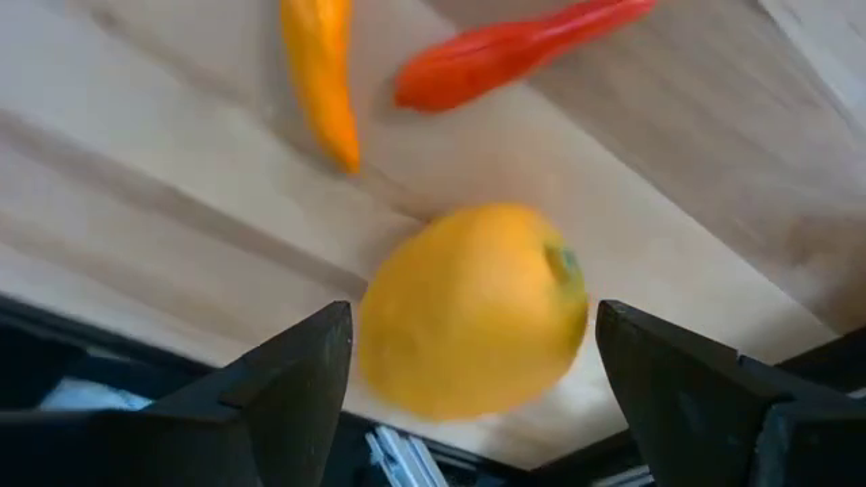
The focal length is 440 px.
whats the distance to the orange-yellow fruit from the gripper fingers
Measure in m.

0.004

If the end effector should aim straight at the thin red pepper, what in-plane move is needed in m?

0.000 right; 0.061 up

